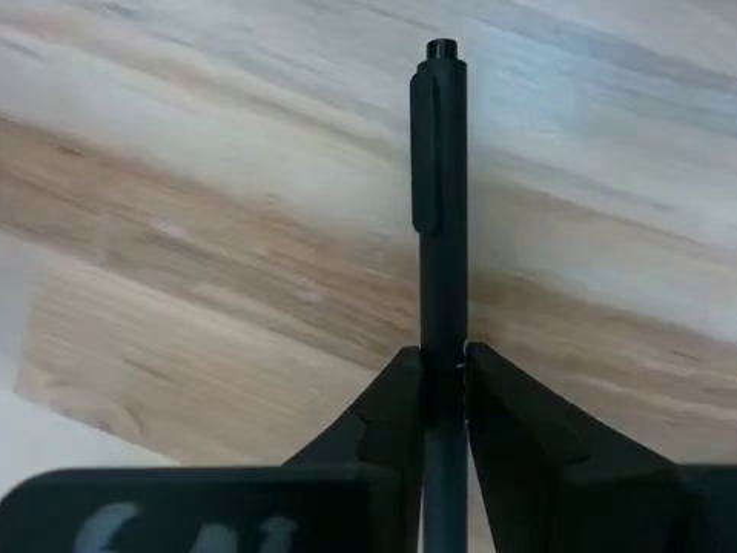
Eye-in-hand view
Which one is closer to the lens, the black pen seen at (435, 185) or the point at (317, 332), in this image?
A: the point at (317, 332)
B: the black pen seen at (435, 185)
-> B
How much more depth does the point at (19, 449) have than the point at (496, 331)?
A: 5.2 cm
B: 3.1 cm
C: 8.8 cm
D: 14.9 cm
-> B
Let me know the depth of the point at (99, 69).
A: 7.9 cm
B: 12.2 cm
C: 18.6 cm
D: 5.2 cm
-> B
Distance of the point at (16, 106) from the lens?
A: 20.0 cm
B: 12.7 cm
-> B
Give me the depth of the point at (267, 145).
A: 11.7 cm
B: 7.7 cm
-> A
